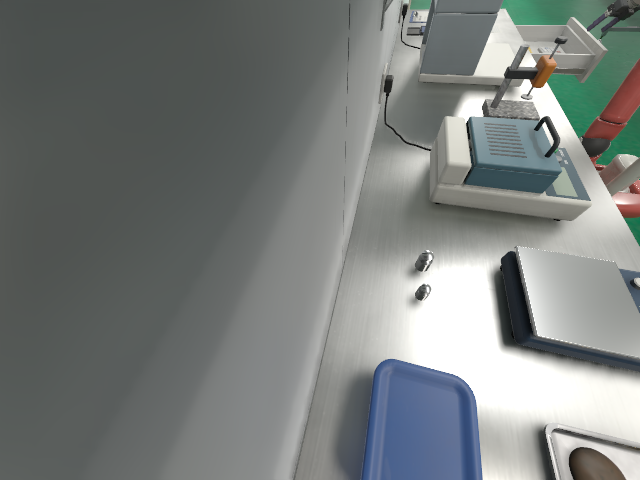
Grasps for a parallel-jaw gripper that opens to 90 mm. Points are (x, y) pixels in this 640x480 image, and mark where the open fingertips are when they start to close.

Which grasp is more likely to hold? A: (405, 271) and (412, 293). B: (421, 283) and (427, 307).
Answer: B

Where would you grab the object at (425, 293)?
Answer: [[411, 295], [432, 294]]

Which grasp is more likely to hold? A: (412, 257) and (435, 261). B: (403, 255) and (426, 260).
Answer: A

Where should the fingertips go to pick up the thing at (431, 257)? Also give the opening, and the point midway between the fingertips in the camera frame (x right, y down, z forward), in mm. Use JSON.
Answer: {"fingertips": [[413, 257], [434, 268]], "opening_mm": 47, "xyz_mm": [220, 49, 516]}

